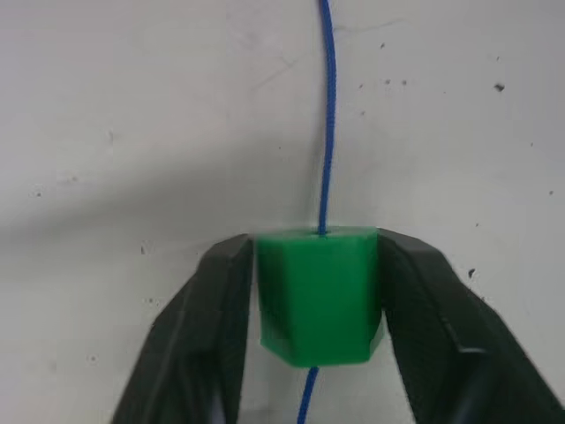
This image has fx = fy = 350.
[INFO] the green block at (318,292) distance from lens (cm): 8.1
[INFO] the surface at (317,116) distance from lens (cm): 10.0
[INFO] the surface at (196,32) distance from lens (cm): 9.8
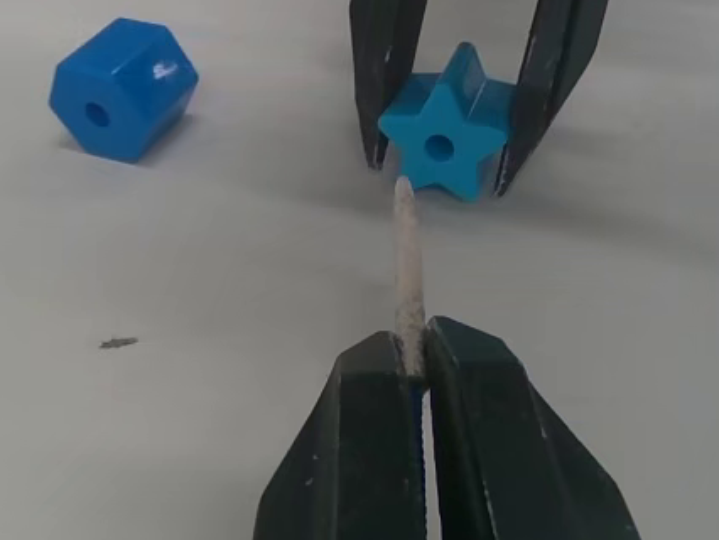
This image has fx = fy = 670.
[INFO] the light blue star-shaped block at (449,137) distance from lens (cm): 16.7
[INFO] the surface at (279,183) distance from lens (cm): 17.7
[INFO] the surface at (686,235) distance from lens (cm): 16.8
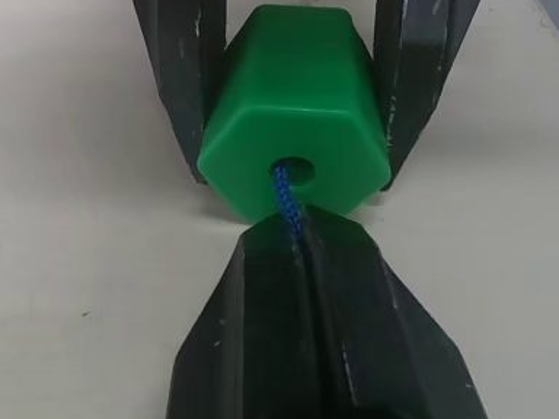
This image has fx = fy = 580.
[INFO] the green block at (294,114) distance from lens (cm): 8.6
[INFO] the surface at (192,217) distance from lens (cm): 10.6
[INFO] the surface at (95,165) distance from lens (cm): 11.1
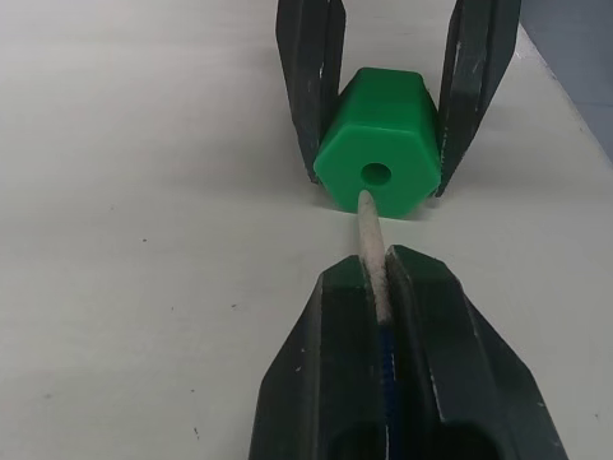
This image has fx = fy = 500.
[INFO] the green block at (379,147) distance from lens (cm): 11.8
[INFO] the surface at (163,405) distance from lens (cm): 9.7
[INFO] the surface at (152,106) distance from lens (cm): 16.5
